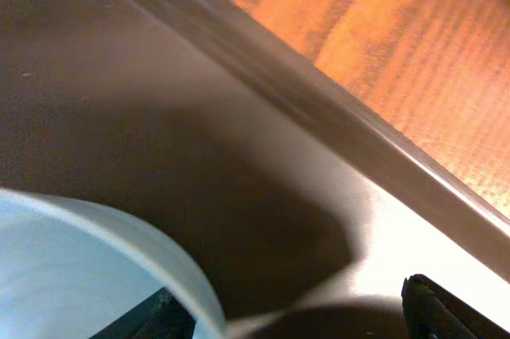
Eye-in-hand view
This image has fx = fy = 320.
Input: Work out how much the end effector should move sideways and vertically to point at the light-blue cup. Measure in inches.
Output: Left by 2.7 inches, up by 0.2 inches.
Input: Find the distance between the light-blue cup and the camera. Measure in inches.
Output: 3.9 inches.
